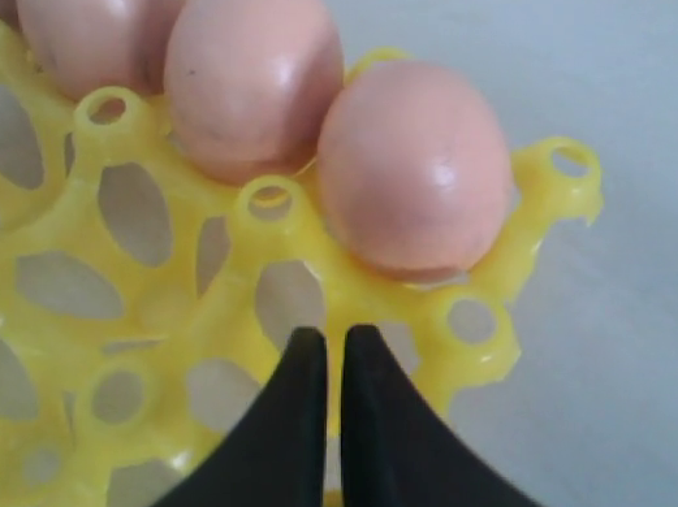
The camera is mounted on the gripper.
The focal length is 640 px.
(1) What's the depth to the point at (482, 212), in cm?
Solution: 13.5
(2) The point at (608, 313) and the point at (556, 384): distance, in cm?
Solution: 2.5
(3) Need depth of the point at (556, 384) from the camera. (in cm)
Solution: 17.2
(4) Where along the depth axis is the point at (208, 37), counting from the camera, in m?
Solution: 0.134
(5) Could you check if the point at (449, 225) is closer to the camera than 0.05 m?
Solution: no
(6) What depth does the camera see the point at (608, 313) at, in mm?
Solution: 179
